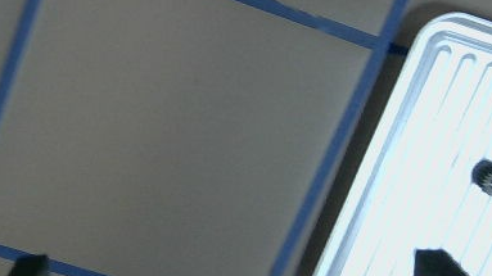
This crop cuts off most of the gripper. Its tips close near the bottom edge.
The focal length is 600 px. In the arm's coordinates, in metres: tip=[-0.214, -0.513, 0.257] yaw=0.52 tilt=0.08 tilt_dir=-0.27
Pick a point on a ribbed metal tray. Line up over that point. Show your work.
Ribbed metal tray: at (487, 90)
Where the gripper would land: (179, 71)
Gap right in the picture ≈ 0.223 m
Gap up in the picture ≈ -0.022 m
Picture right, in the arm's axes = (cos(yaw), sin(yaw)) = (cos(0.52), sin(0.52)) = (0.868, 0.497)
Picture up, in the arm's axes = (-sin(yaw), cos(yaw)) = (-0.497, 0.868)
Move = gap right × picture right + gap up × picture up = 0.223 × (0.868, 0.497) + (-0.022) × (-0.497, 0.868) = (0.204, 0.092) m
Target = tip + move = (-0.214, -0.513) + (0.204, 0.092) = (-0.010, -0.421) m
Length of the move = √(0.204² + 0.092²) = 0.224 m
Lined up before the move (within 0.02 m)? 0.224 ≥ 0.02, so no
